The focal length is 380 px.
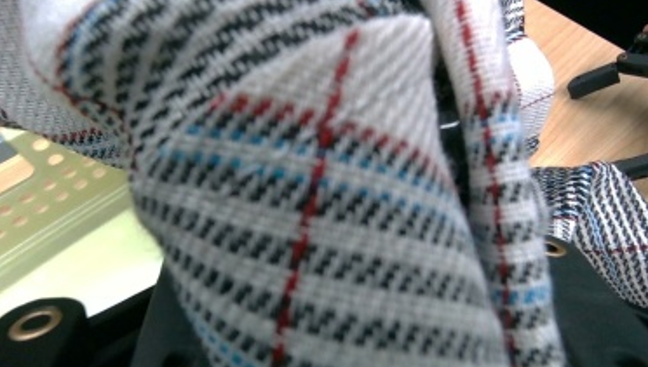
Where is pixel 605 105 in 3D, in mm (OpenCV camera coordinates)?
(279, -78, 376)

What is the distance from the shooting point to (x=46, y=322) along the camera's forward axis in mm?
61

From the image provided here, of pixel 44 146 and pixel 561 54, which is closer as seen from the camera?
pixel 44 146

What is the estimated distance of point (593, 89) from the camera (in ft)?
1.191

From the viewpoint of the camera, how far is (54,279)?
0.264 meters

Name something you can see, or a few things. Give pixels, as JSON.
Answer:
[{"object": "cloth", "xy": [324, 192]}]

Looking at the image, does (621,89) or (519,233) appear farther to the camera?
(621,89)

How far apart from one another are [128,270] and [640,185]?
0.425m

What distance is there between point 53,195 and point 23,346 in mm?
291

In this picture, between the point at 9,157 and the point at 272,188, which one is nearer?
the point at 272,188

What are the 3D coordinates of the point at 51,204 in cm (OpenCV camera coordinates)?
(-21.3, 1.6, 29.0)

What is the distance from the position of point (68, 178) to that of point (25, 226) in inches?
1.83

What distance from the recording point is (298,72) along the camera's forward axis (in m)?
0.043

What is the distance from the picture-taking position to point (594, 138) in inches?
14.03

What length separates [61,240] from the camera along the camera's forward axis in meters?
0.277

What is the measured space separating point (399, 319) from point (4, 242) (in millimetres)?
336

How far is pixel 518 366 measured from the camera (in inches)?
2.01

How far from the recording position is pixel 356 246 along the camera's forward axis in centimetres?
4.4
